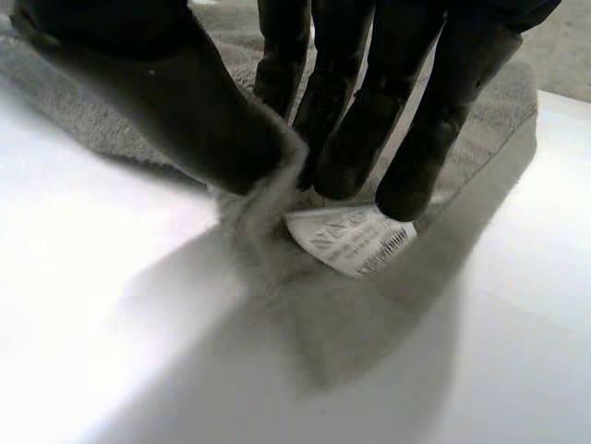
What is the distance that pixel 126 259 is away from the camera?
184 mm

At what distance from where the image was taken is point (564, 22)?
49.2 cm

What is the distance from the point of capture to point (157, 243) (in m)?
0.192

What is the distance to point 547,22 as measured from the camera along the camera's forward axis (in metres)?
0.502

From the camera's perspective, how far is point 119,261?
0.182m

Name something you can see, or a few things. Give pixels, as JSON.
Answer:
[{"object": "white care label", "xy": [350, 239]}]
